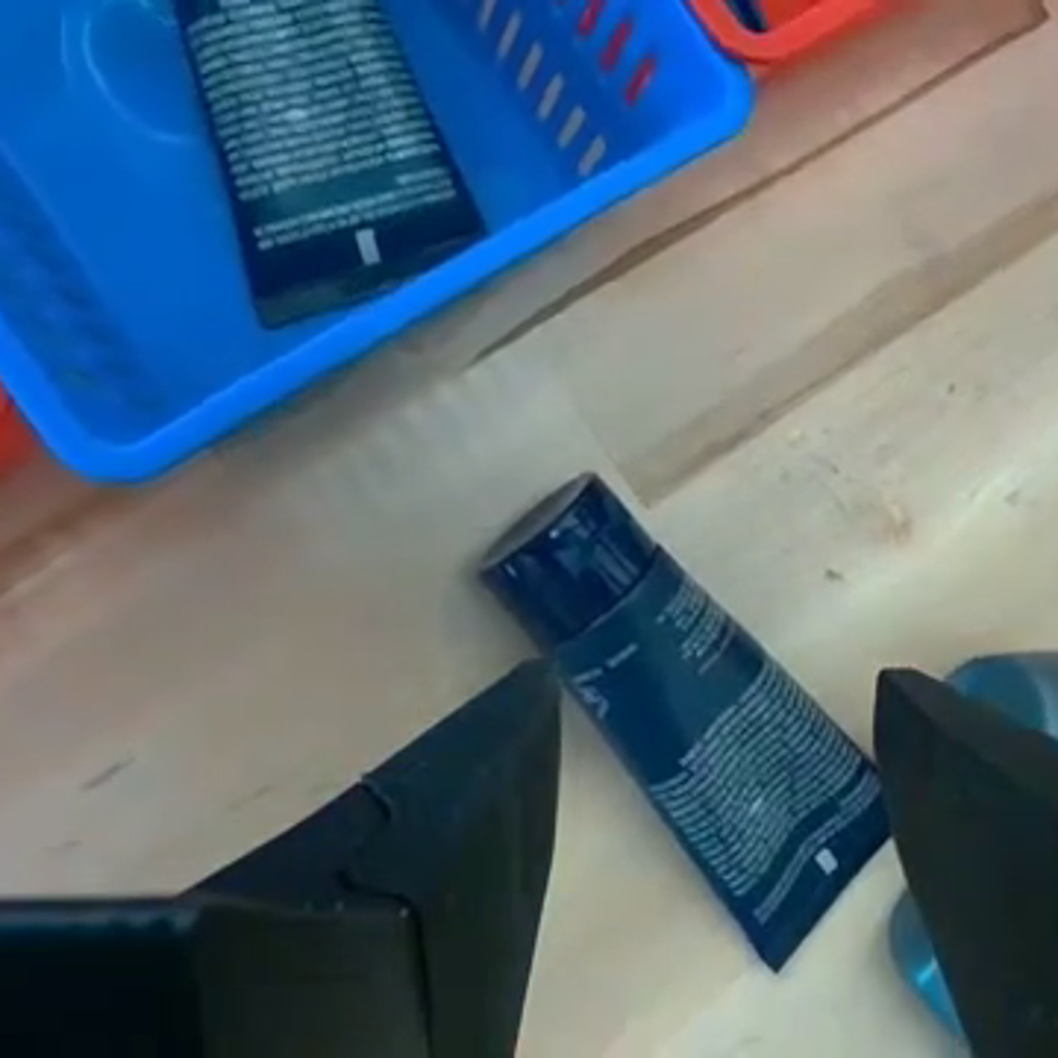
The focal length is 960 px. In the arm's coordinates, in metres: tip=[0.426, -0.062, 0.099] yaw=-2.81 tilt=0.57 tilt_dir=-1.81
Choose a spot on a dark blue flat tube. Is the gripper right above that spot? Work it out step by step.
Dark blue flat tube: pixel (697, 721)
Spot straight below the gripper: (580, 687)
Error right in the image ≈ 0.023 m
Error up in the image ≈ -0.007 m
Image right, in the arm's axes = (cos(yaw), sin(yaw)) = (cos(-2.81), sin(-2.81)) = (-0.946, -0.326)
Image up, in the arm's axes = (-sin(yaw), cos(yaw)) = (0.326, -0.946)
Move = error right × image right + error up × image up = 0.023 × (-0.946, -0.326) + (-0.007) × (0.326, -0.946) = (-0.024, -0.001) m
New position = tip + move = (0.426, -0.062) + (-0.024, -0.001) = (0.402, -0.063) m
Distance to move = √((-0.024)² + (-0.001)²) = 0.024 m
Lined up (within 0.02 m)? 0.024 ≥ 0.02, so no
